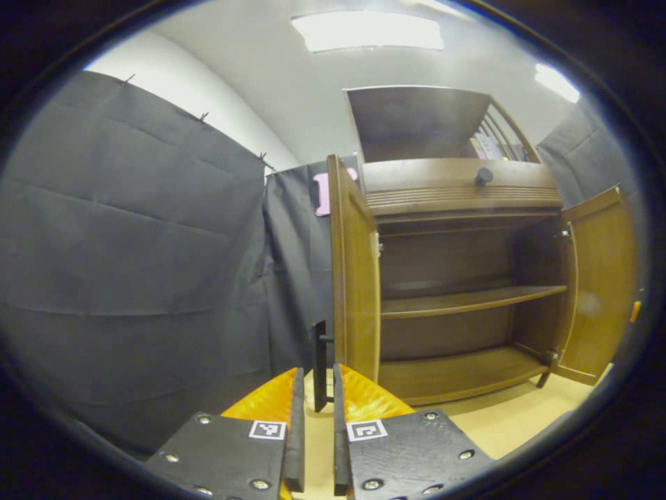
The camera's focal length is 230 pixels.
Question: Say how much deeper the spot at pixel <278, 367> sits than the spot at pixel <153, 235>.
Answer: 41.5 cm

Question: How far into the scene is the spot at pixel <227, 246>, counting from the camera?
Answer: 89.8 cm

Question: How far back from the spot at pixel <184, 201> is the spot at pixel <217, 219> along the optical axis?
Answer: 15.0 cm

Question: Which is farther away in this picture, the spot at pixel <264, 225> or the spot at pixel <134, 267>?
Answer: the spot at pixel <264, 225>

